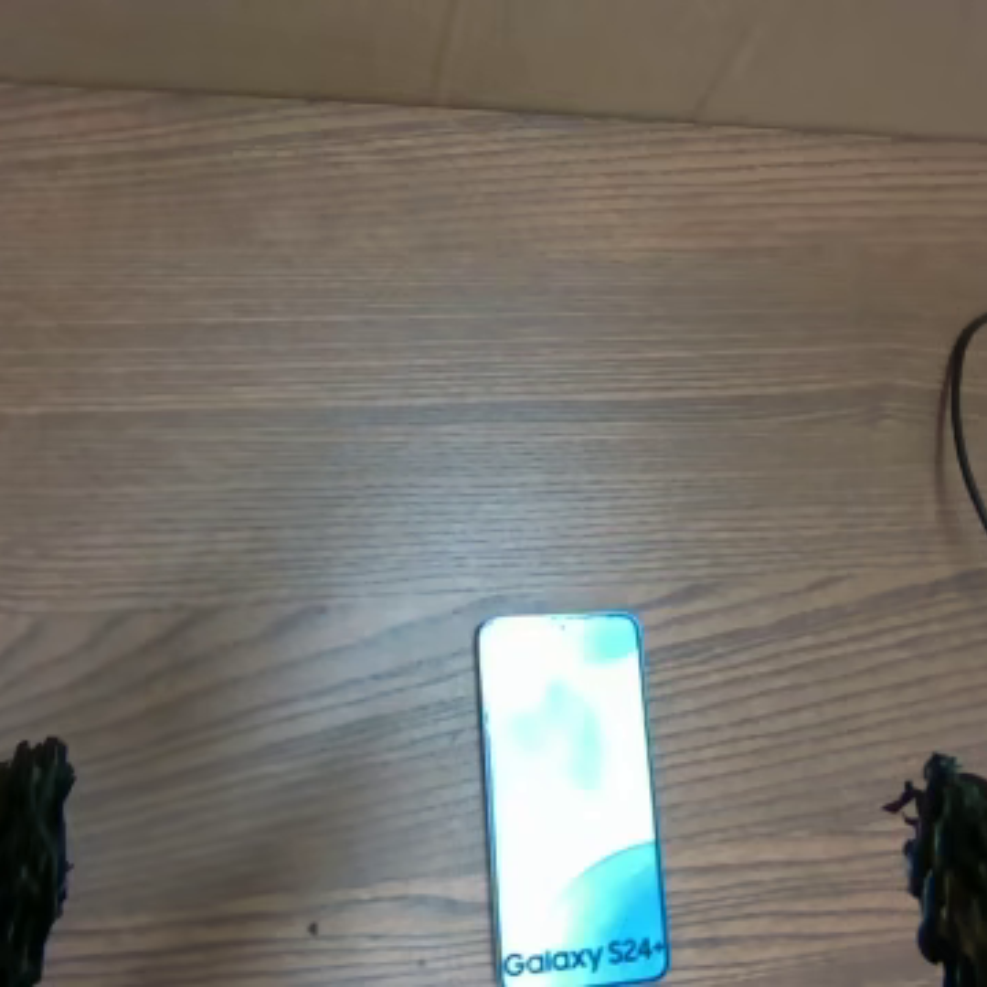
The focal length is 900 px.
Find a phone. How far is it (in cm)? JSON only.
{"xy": [579, 900], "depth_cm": 37.8}
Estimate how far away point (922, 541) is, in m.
0.458
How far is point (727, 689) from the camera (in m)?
0.421
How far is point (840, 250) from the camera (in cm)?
48.9
